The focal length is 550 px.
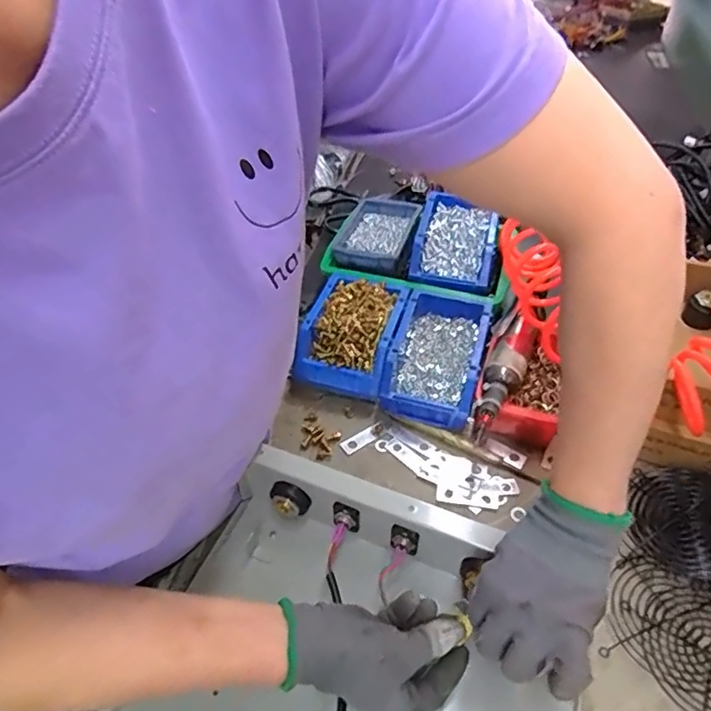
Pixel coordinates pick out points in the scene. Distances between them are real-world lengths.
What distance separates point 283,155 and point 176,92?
0.053 m

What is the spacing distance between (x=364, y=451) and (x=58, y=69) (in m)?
0.495

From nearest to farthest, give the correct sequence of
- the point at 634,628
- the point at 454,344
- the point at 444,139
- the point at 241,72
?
the point at 241,72, the point at 444,139, the point at 634,628, the point at 454,344

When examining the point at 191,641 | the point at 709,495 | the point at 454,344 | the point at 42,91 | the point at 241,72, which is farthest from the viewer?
the point at 454,344

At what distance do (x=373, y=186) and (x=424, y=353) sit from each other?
48.3cm

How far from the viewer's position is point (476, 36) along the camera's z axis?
0.791 ft

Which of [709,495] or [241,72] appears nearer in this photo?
[241,72]

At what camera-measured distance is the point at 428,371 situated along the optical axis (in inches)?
25.41

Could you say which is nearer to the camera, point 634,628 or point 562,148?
point 562,148

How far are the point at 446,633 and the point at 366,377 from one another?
290 mm

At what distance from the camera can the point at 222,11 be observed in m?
0.219

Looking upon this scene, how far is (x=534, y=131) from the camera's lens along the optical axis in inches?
10.75

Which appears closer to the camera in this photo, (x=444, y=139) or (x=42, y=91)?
(x=42, y=91)

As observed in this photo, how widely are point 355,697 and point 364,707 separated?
1.8 cm

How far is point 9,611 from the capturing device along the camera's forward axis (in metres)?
0.317

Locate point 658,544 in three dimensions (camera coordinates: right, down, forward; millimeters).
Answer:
(287, 179, 523)

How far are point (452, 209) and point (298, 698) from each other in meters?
0.611

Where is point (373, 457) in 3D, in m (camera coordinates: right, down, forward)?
(0.020, 0.113, 0.610)

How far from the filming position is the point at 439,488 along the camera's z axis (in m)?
0.577

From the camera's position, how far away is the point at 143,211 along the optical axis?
223 millimetres

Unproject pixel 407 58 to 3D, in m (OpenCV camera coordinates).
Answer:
(0.022, -0.129, 0.239)

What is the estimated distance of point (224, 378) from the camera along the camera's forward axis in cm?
30.5

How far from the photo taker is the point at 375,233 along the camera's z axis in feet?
2.603
